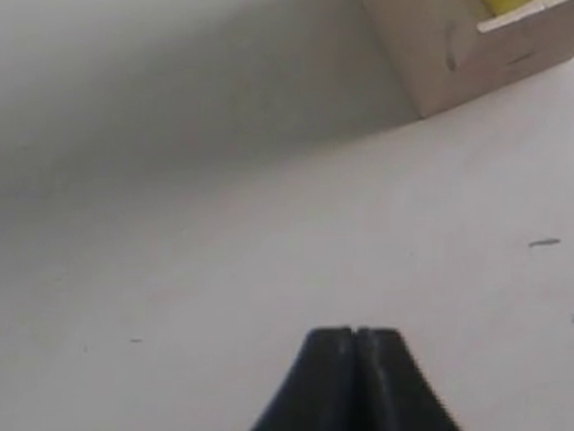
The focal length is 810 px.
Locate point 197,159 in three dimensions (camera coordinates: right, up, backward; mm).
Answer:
(-35, 22, -322)

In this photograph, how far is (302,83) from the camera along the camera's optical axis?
1.096 ft

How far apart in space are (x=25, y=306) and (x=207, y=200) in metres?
0.07

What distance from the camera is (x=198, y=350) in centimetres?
30.4

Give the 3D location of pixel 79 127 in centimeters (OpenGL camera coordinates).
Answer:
(-8.0, 3.4, -32.1)

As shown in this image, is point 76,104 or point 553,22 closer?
point 553,22

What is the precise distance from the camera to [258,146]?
325 mm

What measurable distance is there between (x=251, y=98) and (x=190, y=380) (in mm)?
113

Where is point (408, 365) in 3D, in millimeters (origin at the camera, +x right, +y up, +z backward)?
(15, -19, -102)

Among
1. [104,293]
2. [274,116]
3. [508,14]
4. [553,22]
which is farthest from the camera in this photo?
[274,116]

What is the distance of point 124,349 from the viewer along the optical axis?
0.990 ft

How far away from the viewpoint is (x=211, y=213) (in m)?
0.32

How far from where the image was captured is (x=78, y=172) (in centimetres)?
31.7

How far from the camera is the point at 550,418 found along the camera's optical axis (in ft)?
1.01

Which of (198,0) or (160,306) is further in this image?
(198,0)

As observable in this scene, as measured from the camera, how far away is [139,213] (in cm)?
31.4

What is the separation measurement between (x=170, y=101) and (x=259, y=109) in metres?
0.04

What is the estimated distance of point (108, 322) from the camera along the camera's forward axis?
304 millimetres

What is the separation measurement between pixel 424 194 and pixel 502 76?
5.7 cm

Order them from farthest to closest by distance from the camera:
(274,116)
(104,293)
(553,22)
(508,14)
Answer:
(274,116), (104,293), (553,22), (508,14)

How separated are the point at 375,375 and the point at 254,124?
236 millimetres

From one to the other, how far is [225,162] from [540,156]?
0.13 metres
